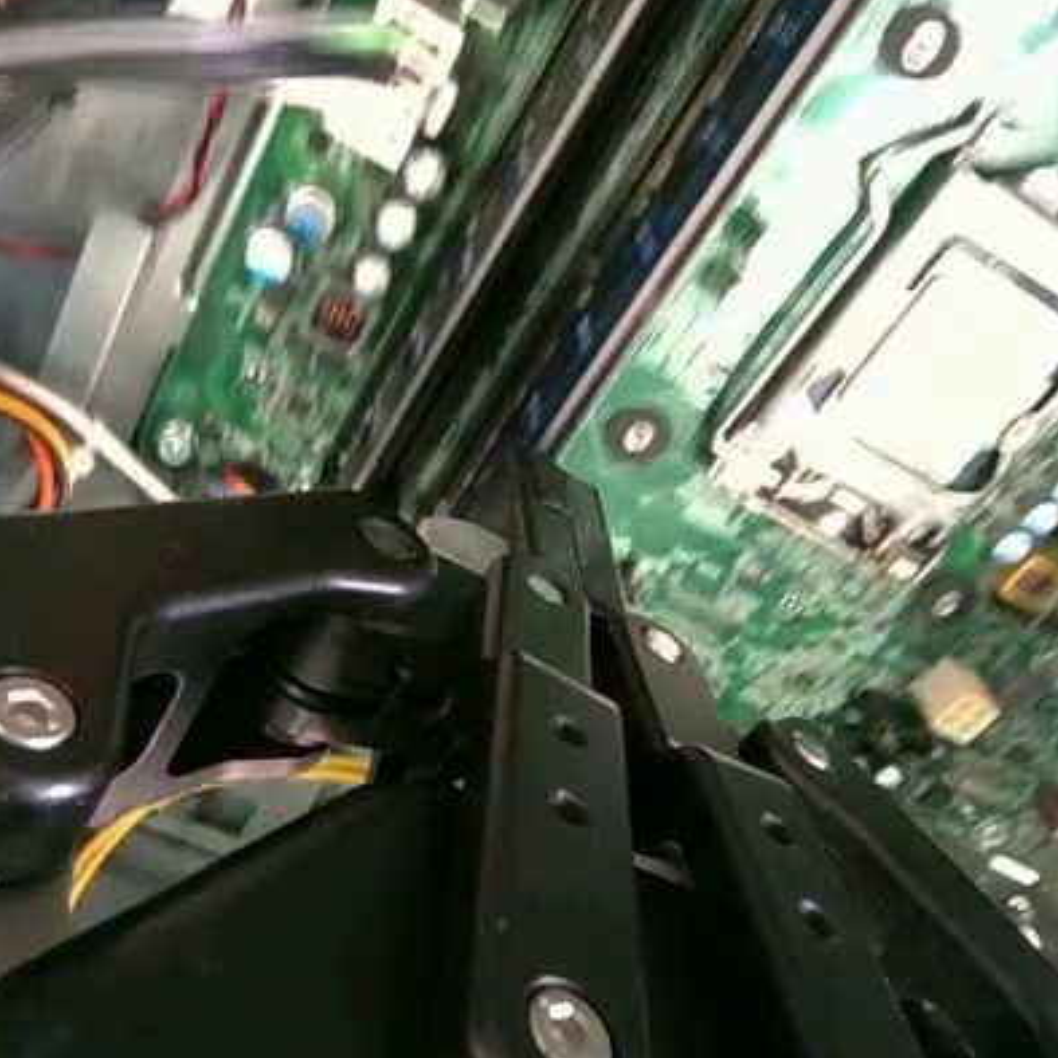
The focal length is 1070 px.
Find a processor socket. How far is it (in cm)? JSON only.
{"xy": [981, 320], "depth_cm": 17.6}
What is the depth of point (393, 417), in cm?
17.3
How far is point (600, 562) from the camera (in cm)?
14.6
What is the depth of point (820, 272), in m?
0.18
